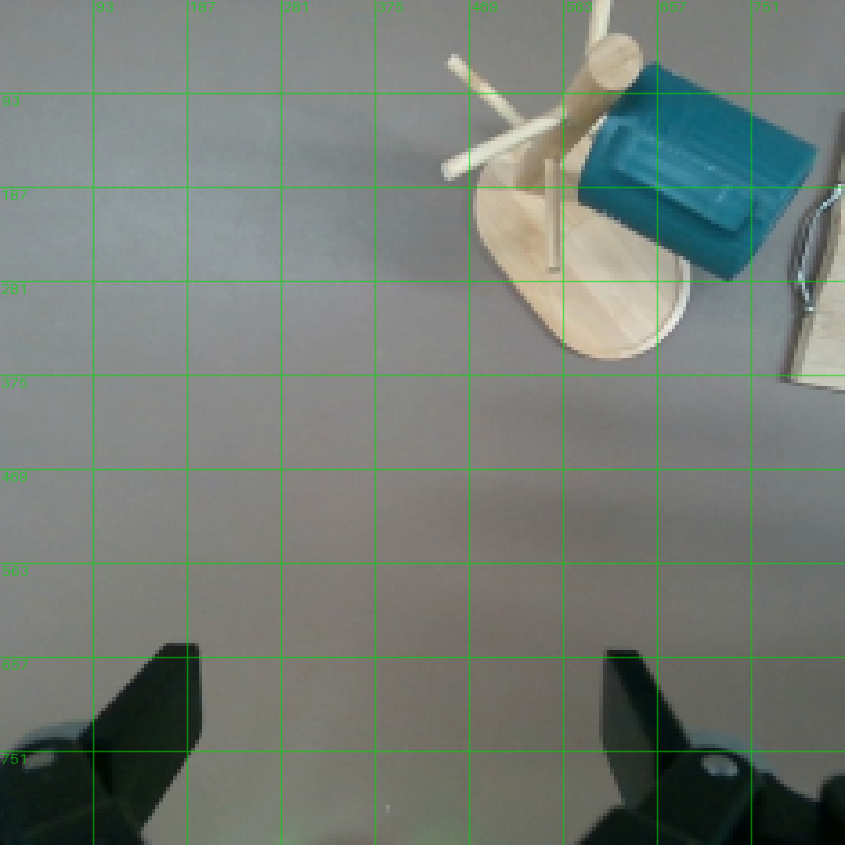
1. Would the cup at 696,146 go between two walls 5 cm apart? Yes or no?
no
